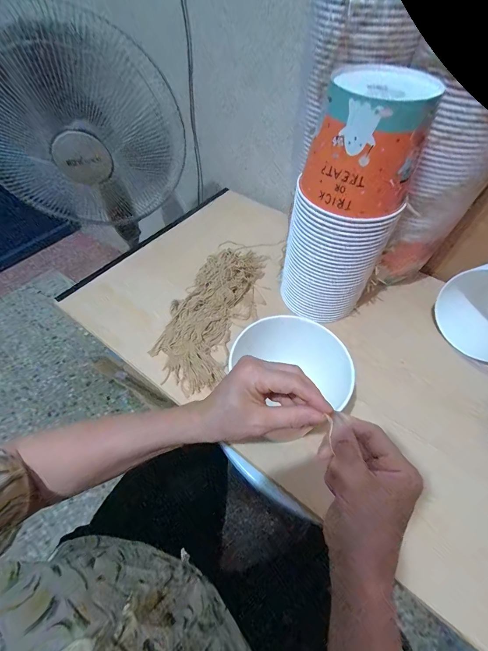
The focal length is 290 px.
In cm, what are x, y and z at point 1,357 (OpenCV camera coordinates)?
(-108.1, 14.1, 129.3)

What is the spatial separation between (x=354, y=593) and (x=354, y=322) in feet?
1.511

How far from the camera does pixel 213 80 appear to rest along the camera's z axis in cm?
82.0

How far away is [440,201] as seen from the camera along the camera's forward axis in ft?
1.601

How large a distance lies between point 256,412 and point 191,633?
0.892 ft

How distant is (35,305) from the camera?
1.479 meters

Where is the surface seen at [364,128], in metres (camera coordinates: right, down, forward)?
(0.141, -0.231, 0.341)

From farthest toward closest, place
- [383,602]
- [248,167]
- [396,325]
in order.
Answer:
[248,167] > [396,325] > [383,602]

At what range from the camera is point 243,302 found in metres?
0.626

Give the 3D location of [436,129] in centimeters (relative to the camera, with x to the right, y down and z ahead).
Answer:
(27.8, -28.3, 41.8)

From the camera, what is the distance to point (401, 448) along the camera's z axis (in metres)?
0.461

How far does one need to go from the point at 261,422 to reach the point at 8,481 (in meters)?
0.246

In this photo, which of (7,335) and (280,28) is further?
(7,335)

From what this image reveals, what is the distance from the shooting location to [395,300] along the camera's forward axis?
637 millimetres

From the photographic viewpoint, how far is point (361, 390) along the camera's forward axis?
0.524m

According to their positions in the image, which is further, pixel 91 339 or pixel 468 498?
pixel 91 339

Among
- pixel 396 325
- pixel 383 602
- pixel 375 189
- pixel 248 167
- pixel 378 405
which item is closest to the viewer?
pixel 383 602

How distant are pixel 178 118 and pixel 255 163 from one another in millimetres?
258

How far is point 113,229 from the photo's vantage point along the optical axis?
0.897m

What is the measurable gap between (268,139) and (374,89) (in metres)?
0.499

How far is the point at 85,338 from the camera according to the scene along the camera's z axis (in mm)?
1350

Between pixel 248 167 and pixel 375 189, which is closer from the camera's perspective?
pixel 375 189
